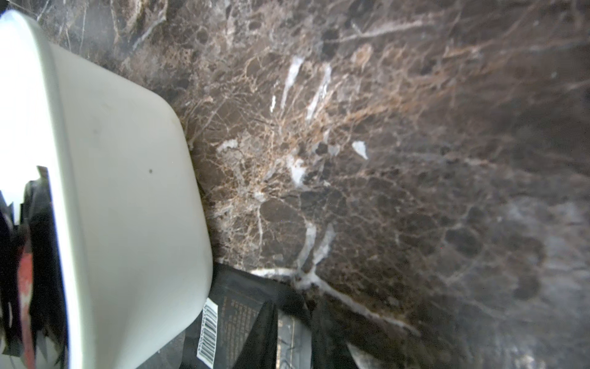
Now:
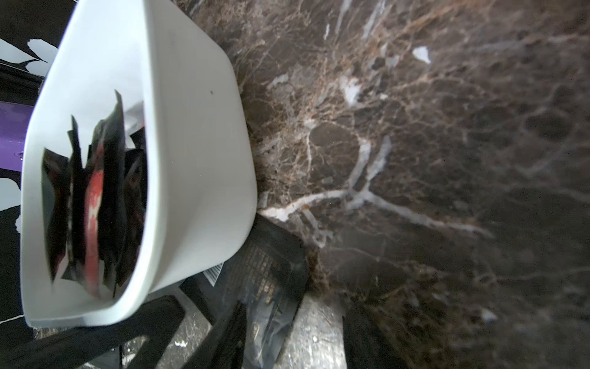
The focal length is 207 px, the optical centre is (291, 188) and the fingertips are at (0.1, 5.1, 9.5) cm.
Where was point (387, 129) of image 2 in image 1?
[330, 217]
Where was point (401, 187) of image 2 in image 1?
[343, 275]
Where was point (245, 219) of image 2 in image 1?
[200, 288]
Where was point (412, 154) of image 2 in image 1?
[352, 246]
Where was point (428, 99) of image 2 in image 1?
[366, 195]
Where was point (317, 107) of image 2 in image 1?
[266, 181]
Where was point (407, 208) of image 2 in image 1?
[349, 297]
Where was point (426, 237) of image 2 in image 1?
[364, 326]
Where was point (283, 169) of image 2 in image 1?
[236, 238]
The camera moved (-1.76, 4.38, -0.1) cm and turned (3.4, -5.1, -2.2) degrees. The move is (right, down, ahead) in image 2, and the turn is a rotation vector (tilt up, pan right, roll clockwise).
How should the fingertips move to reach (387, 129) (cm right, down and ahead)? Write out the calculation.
Match in image 1: (330, 217)
Lens distortion: small
Corrected for the turn = (330, 217) rotated by (-3.4, 5.1, 2.2) degrees = (349, 232)
Disparity in y = 232 - 129 = 103 px
Pixels from centre = 232 - 188 = 44 px
Depth = (focal length × move down - pixels from centre × move ahead) / disparity = (207 × 4.38 - 44 × (-0.1)) / 103 = (906.66 - (-4.4)) / 103 = 911.06 / 103 = 8.8 cm
Right of the camera ≈ 4.1 cm
Down from the camera ≈ -2.3 cm
From the fingertips = (right, down, depth) - fingertips = (4.1, -2.3, 8.8) - (0.1, 5.1, 9.5) = (4.0, -7.4, -0.7) cm
Would the fingertips close on that exact spot? no
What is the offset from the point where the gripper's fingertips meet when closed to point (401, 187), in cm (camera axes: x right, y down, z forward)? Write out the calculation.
Match in image 1: (343, 275)
Lens distortion: small
Corrected for the turn = (343, 275) rotated by (-3.4, 5.1, 2.2) degrees = (361, 295)
Disparity in y = 295 - 187 = 108 px
Pixels from centre = 295 - 188 = 107 px
Depth = (focal length × move down - pixels from centre × move ahead) / disparity = (207 × 4.38 - 107 × (-0.1)) / 108 = (906.66 - (-10.7)) / 108 = 917.36 / 108 = 8.5 cm
Right of the camera = (x - centre x) × depth / focal length = (401 - 291) × 8.5 / 207 = 4.5 cm
Down from the camera = (y - centre y) × depth / focal length = (187 - 188) × 8.5 / 207 = 0.0 cm
From the fingertips = (right, down, depth) - fingertips = (4.5, 0.0, 8.5) - (0.1, 5.1, 9.5) = (4.4, -5.1, -1.0) cm
Would the fingertips close on that exact spot? no
